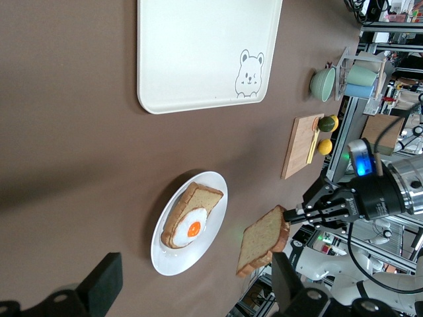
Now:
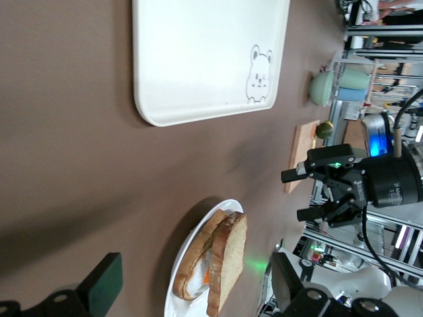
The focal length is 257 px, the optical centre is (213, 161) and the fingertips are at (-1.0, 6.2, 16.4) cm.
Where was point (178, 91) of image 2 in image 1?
[171, 87]
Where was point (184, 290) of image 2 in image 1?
[171, 243]
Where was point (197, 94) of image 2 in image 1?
[188, 90]
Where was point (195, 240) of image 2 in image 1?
[175, 207]
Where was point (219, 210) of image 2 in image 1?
[193, 183]
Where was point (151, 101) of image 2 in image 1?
[148, 94]
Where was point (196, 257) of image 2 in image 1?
[177, 221]
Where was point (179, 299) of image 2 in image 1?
[168, 248]
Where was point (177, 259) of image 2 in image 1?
[162, 220]
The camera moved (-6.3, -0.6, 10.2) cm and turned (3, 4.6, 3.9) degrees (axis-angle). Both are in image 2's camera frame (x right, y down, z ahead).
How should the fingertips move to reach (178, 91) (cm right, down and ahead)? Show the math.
Same point in image 1: (171, 87)
Lens distortion: small
Corrected for the turn = (171, 87) rotated by (-3, -4.6, -3.9) degrees = (146, 104)
Shift in x = 146 - 178 = -32 px
Pixels from centre = 146 - 213 = -67 px
Depth = (focal length × move right - pixels from centre × move ahead) / shift = (257 × (-6.3) - (-67) × 10.2) / (-32) = (-1619.1 - (-683.4)) / (-32) = -935.7 / (-32) = 29.2 cm
Right of the camera = (x - centre x) × depth / focal length = (178 - 213) × 29.2 / 257 = -4.0 cm
Down from the camera = (y - centre y) × depth / focal length = (91 - 161) × 29.2 / 257 = -8.0 cm
Offset = (right, down, depth) - fingertips = (-4.0, -8.0, 29.2) - (-1.0, 6.2, 16.4) = (-3.0, -14.2, 12.8) cm
Between the fingers? no
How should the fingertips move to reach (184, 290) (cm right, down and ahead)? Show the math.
Same point in image 1: (171, 243)
Lens distortion: small
Corrected for the turn = (171, 243) rotated by (-3, -4.6, -3.9) degrees = (155, 263)
Shift in x = 155 - 184 = -29 px
Pixels from centre = 155 - 213 = -58 px
Depth = (focal length × move right - pixels from centre × move ahead) / shift = (257 × (-6.3) - (-58) × 10.2) / (-29) = (-1619.1 - (-591.6)) / (-29) = -1027.5 / (-29) = 35.4 cm
Right of the camera ≈ -4.1 cm
Down from the camera ≈ 17.9 cm
Offset = (right, down, depth) - fingertips = (-4.1, 17.9, 35.4) - (-1.0, 6.2, 16.4) = (-3.1, 11.7, 19.0) cm
Between the fingers? no
